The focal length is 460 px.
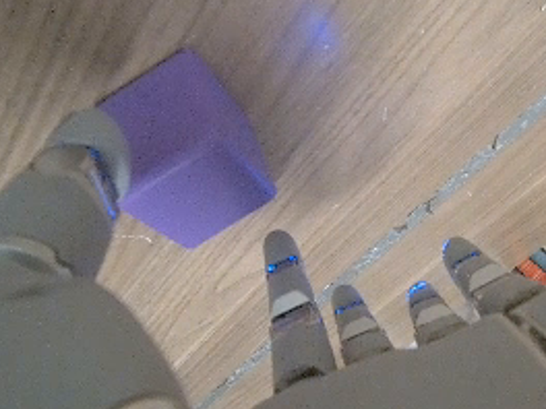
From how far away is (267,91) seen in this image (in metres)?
0.194

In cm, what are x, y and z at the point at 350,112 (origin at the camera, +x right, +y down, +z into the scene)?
(3.8, -3.9, 21.8)

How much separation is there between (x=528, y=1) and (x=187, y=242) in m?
0.177

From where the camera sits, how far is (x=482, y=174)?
0.996 ft

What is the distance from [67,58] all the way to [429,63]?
0.471 ft

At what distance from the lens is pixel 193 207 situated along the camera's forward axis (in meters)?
0.164

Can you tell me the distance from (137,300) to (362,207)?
0.458 feet

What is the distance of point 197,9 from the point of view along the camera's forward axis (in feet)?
0.529

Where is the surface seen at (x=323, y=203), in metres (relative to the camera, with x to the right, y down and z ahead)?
(0.031, 0.000, 0.265)

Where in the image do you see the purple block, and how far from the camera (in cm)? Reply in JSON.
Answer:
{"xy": [195, 149], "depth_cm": 14.8}

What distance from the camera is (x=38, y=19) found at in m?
0.151

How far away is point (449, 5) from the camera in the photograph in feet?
0.617

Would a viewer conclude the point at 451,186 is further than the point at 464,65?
Yes

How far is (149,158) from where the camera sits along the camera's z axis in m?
0.152

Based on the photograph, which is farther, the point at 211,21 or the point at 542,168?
the point at 542,168

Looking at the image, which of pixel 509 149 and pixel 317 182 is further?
pixel 509 149

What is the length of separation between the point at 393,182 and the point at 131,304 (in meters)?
0.165

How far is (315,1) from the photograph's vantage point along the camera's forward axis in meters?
0.170
